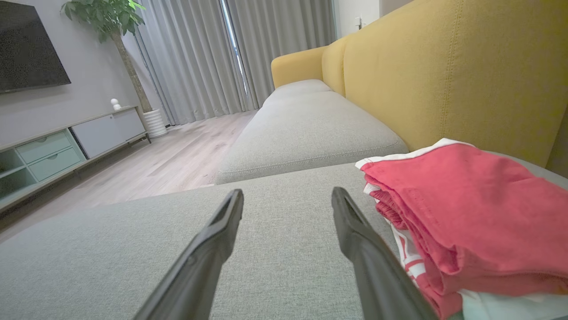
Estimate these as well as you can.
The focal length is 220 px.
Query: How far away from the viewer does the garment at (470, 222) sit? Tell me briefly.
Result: Somewhere near 160 millimeters.
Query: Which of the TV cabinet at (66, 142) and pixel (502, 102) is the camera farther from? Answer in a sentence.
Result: The farther one is the TV cabinet at (66, 142).
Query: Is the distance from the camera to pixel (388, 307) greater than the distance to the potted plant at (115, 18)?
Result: no
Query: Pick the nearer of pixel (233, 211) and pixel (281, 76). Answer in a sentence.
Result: Pixel (233, 211) is nearer.
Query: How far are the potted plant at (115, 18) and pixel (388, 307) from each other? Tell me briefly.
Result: Best guess: 3692 millimeters.
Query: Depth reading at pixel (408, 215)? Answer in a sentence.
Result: It's 173 millimeters away.
